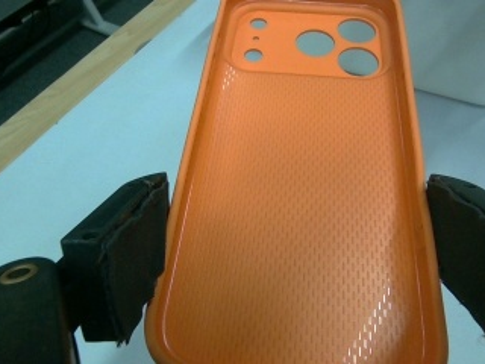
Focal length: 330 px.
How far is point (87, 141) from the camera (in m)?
0.316
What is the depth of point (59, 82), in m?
0.412
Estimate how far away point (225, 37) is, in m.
0.129
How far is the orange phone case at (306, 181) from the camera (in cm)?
9.3
